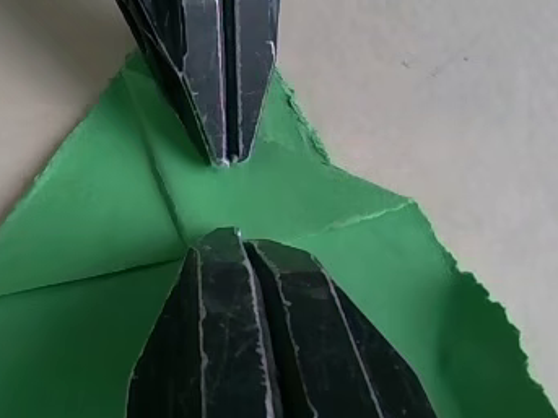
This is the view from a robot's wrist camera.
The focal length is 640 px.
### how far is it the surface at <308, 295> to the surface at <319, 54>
7.2 cm.

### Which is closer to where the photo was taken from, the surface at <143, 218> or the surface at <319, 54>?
The surface at <143, 218>.

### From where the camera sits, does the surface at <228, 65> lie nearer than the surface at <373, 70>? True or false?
True.

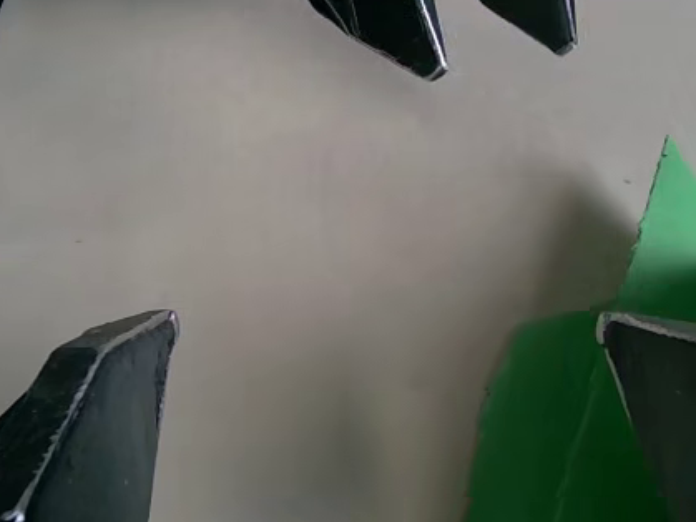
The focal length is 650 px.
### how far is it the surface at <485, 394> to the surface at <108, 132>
13.5 cm.

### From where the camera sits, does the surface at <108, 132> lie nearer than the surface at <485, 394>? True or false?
False.

